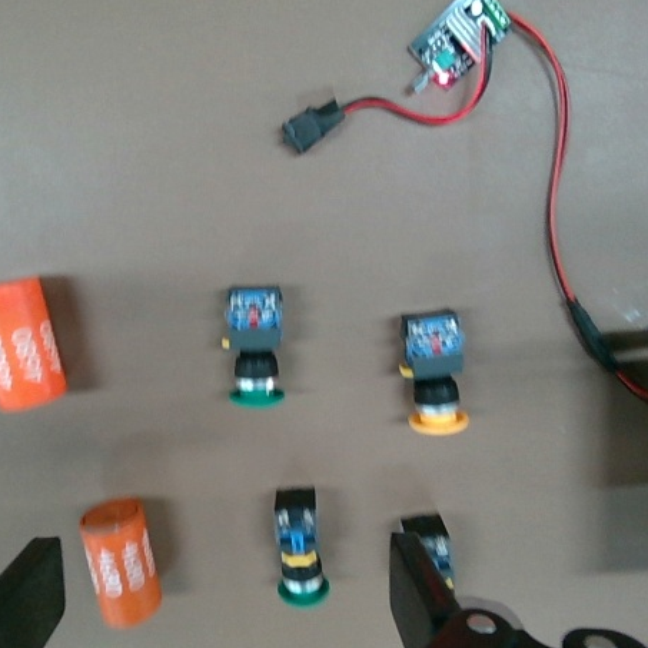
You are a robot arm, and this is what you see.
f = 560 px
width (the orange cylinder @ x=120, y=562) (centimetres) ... 4.4
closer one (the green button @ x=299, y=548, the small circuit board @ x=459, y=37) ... small circuit board
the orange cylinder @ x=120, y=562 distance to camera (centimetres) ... 38.6
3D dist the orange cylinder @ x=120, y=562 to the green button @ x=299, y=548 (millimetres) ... 125
